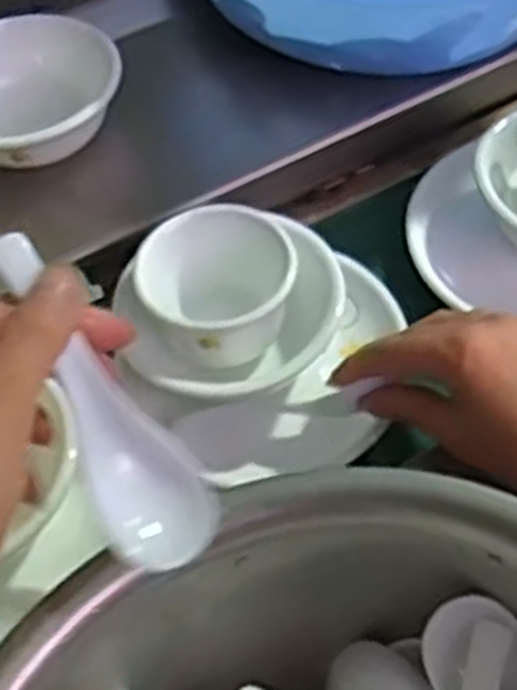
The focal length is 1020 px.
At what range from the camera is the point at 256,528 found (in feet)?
1.229

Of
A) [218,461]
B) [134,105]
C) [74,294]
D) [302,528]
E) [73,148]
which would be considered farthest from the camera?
[134,105]

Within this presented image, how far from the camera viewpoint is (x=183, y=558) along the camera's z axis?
0.347m

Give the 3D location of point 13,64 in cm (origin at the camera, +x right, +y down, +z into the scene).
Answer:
(-14.0, -16.1, 58.7)

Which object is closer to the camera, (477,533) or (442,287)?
(477,533)

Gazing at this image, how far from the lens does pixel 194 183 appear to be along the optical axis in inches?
27.93

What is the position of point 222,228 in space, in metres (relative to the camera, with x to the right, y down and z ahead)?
(-0.018, -0.060, 0.520)

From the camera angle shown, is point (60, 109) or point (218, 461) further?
point (60, 109)

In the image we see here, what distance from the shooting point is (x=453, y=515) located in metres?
0.352

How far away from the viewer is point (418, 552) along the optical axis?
37.0cm

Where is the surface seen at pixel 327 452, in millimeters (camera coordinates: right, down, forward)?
(34, 52, 506)

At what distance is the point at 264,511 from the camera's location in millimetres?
371

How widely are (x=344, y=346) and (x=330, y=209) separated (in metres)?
0.110

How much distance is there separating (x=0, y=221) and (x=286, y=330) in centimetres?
18.4

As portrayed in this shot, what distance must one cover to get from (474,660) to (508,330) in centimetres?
13.2

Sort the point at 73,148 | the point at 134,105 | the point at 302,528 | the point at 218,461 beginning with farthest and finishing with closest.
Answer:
the point at 134,105, the point at 73,148, the point at 218,461, the point at 302,528

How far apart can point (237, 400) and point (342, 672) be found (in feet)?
0.512

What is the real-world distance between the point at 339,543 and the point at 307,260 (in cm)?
18.2

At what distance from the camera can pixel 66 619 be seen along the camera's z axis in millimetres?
349

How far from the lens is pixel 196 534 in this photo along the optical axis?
351 mm

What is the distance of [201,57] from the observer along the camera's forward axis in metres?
0.675

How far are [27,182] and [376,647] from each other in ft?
1.105

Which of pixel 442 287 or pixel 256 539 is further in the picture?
pixel 442 287
